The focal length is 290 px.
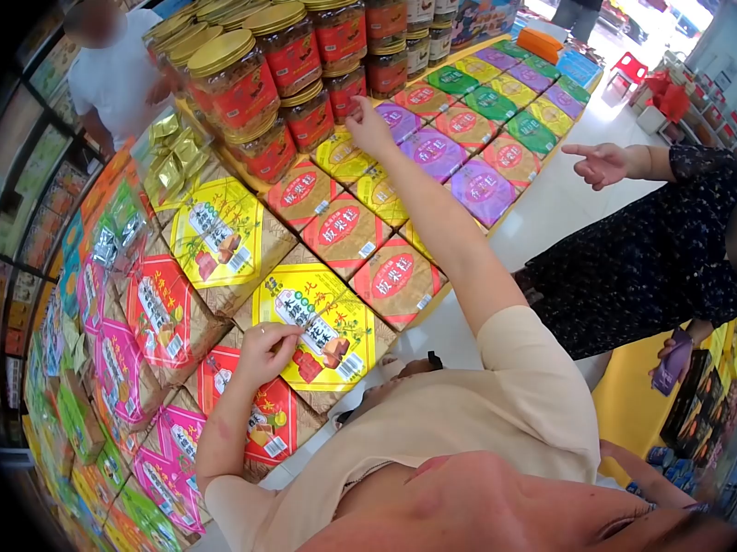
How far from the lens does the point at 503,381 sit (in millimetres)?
230

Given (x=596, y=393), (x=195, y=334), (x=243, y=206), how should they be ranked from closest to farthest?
1. (x=195, y=334)
2. (x=243, y=206)
3. (x=596, y=393)

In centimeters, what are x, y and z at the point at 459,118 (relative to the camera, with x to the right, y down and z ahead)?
(17.0, -30.5, 46.8)

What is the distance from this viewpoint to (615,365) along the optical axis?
0.91m

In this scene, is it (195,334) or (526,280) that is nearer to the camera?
(195,334)

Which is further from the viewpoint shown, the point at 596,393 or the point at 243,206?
the point at 596,393

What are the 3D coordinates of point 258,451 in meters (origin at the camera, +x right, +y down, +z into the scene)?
(-0.180, 0.275, 0.363)

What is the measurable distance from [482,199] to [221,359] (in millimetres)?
492

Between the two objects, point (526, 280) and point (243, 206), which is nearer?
point (243, 206)

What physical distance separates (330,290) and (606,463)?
0.98 metres

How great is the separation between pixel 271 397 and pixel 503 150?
0.57 m

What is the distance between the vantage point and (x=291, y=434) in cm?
36.6

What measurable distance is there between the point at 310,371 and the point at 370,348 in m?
0.09

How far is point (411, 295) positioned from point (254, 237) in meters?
0.24

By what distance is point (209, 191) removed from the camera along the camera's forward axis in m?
0.41

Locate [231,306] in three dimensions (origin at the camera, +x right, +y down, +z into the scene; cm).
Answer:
(-20.2, 4.5, 38.3)

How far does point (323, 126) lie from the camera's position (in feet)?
1.44

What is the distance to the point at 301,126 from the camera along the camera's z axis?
40.5 centimetres

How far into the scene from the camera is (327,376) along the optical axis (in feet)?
1.24

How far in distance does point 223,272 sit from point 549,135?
0.66 metres

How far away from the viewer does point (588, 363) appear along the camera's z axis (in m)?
1.23

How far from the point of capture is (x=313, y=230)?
420 mm

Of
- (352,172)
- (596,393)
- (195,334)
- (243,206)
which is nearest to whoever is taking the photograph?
(195,334)
